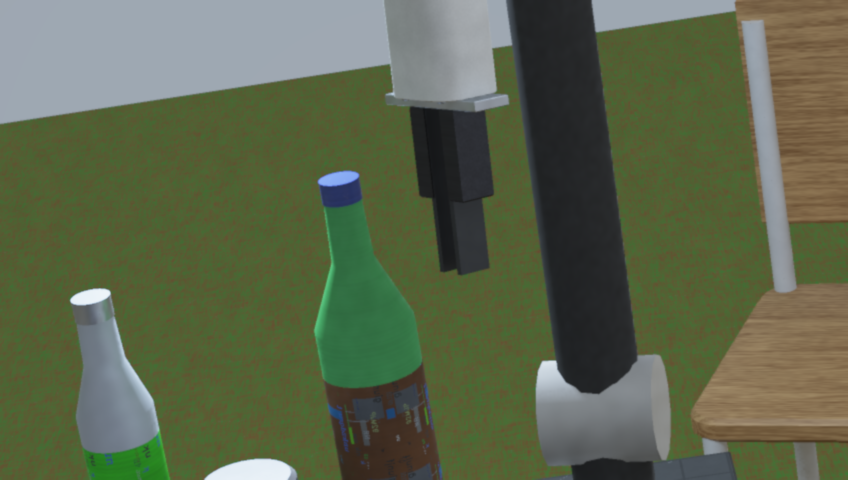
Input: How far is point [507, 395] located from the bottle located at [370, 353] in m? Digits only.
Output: 2.49
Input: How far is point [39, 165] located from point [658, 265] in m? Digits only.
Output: 1.80
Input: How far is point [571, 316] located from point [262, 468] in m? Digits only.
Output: 0.27
